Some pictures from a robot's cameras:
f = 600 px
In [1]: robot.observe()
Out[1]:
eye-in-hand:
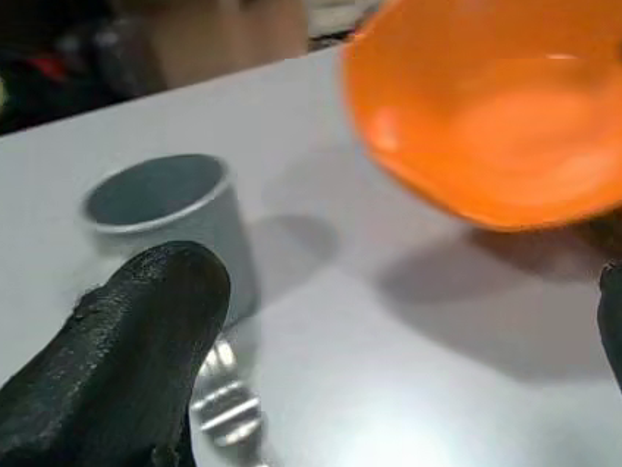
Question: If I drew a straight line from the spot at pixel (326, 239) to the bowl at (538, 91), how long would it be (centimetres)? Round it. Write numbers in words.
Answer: Sixteen centimetres

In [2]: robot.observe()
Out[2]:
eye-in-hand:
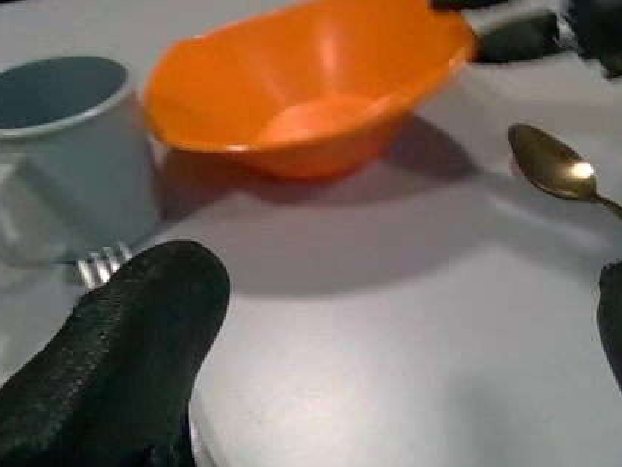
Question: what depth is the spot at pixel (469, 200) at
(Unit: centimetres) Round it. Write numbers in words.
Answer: Thirty-two centimetres

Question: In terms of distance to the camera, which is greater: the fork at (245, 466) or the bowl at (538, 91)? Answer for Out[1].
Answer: The bowl

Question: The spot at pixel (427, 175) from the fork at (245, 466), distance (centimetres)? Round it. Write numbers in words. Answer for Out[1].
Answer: Seventeen centimetres

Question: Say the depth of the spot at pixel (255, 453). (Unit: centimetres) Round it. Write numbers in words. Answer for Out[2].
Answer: Twenty-two centimetres

